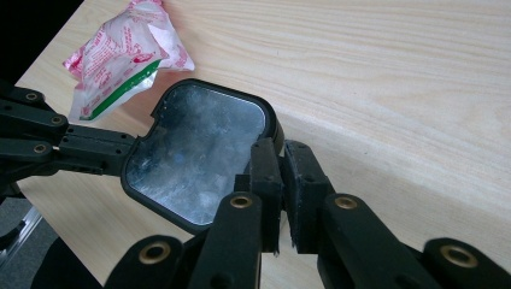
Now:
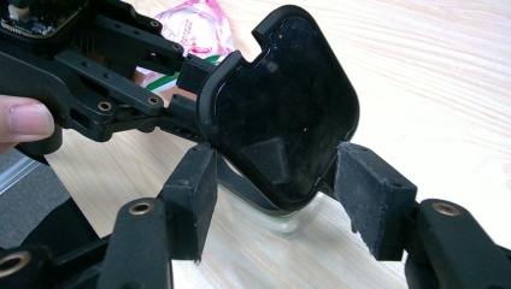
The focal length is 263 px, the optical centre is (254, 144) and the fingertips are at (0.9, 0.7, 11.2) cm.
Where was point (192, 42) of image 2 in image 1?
[136, 50]
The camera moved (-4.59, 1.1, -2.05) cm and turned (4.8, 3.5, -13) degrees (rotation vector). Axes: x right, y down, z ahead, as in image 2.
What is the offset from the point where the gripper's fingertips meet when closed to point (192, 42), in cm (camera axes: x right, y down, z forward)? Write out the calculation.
In image 1: (136, 50)
Lens distortion: small
Corrected for the turn = (136, 50) rotated by (-4.8, -3.5, 13) degrees = (142, 46)
Disparity in x = 142 - 192 = -50 px
Pixels from centre = 142 - 254 = -112 px
Depth = (focal length * move right - pixels from centre * move ahead) / disparity = (263 * (-4.59) - (-112) * (-2.05)) / (-50) = (-1207.17 - 229.6) / (-50) = -1436.77 / (-50) = 28.7 cm
Right of the camera = (x - centre x) * depth / focal length = (192 - 254) * 28.7 / 263 = -6.8 cm
Down from the camera = (y - centre y) * depth / focal length = (42 - 144) * 28.7 / 263 = -11.1 cm
Offset = (right, down, depth) - fingertips = (-6.8, -11.1, 28.7) - (0.9, 0.7, 11.2) = (-7.7, -11.8, 17.5) cm
Is that point where the fingertips would close? no
